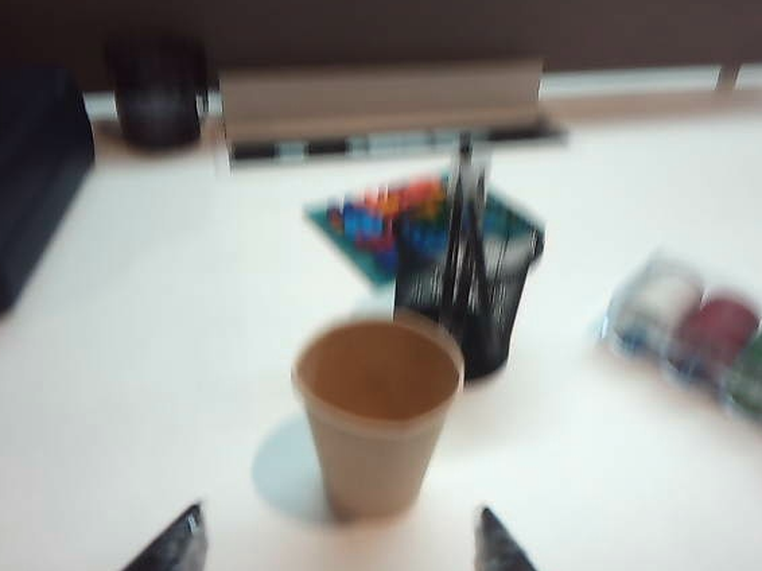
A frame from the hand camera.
[request] Tell me the along-axis distance from the gripper's tips to the beige paper cup.
[reply] About 193 millimetres.
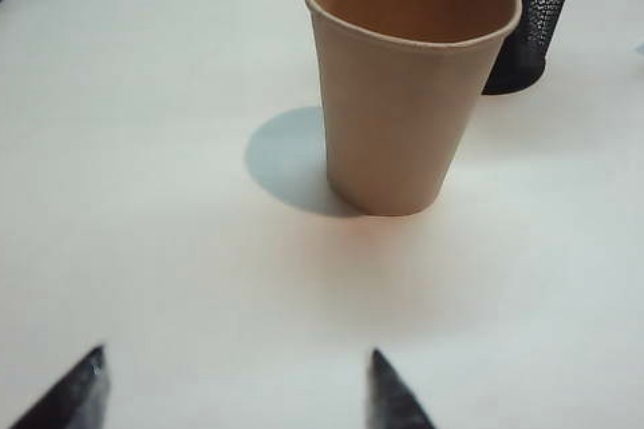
[request] Tell me the along-axis distance from the gripper's tips to the beige paper cup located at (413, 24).
[reply] About 187 millimetres.
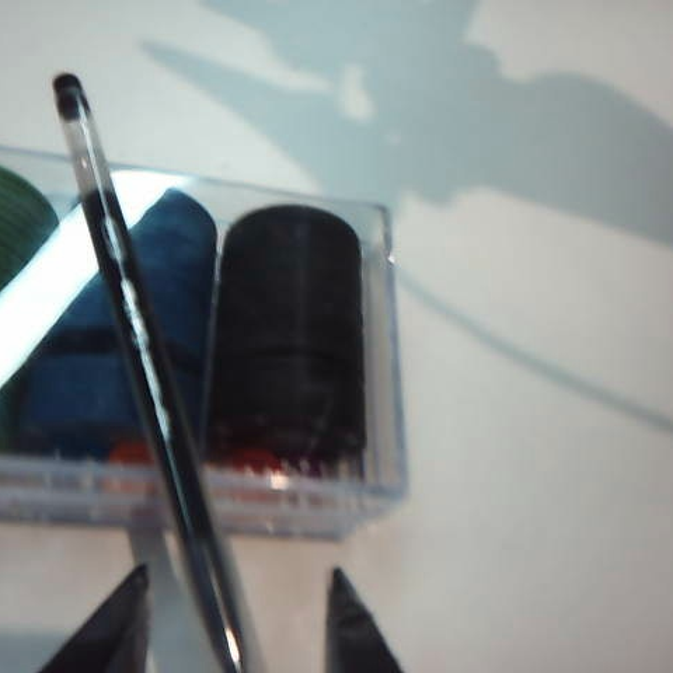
[request] Tell me the along-axis distance from the gripper's tips to the pen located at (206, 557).
[reply] About 13 millimetres.
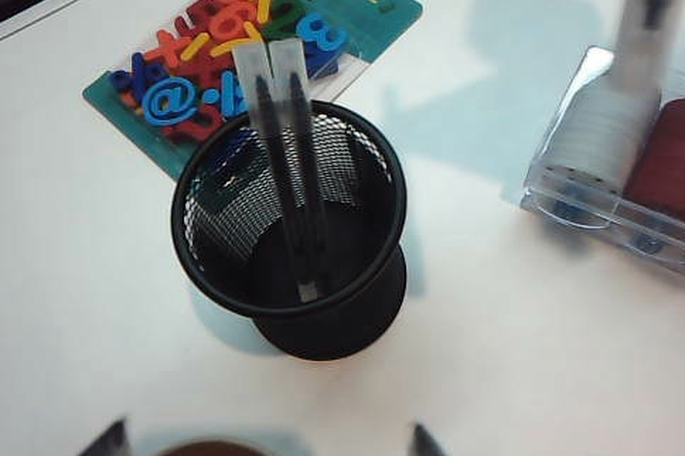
[request] Tell me the along-axis distance from the gripper's tips to the pen container located at (227, 217).
[reply] About 186 millimetres.
